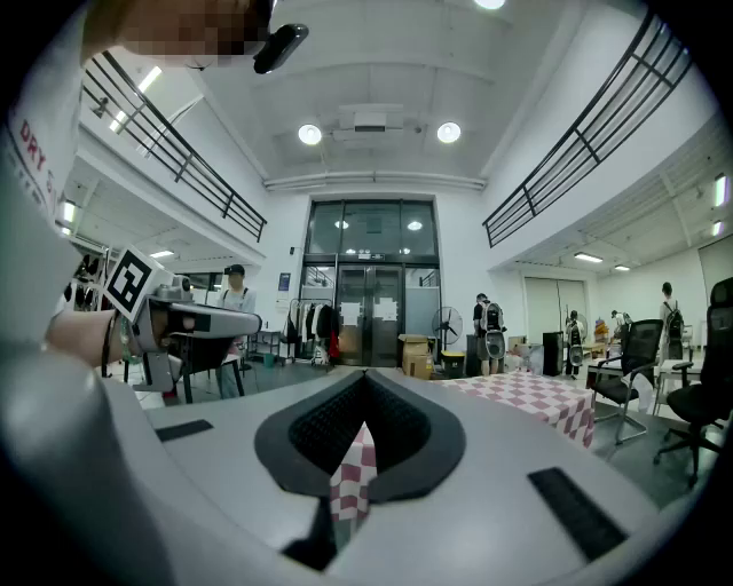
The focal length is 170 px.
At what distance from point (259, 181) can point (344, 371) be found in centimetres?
538.3

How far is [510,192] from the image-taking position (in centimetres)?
279.6

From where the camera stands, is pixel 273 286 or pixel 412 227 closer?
pixel 273 286

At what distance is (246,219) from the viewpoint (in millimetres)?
3647

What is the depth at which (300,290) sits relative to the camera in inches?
167.59

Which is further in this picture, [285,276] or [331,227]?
[331,227]

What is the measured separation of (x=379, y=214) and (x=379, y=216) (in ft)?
0.255

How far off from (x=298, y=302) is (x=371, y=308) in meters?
1.729

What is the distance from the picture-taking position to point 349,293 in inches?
163.13

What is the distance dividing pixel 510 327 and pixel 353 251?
4.324 meters

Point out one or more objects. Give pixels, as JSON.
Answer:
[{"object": "checked cloth", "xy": [538, 395]}]

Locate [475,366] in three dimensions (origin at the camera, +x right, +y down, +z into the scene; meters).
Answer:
(2.025, 1.475, 2.762)

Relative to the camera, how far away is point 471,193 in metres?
4.122

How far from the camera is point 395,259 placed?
417.2 centimetres

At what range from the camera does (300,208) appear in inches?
172.82

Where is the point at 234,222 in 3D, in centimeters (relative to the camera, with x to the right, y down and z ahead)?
(-298.1, -146.6, 319.9)

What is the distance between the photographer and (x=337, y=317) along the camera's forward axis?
393.8cm
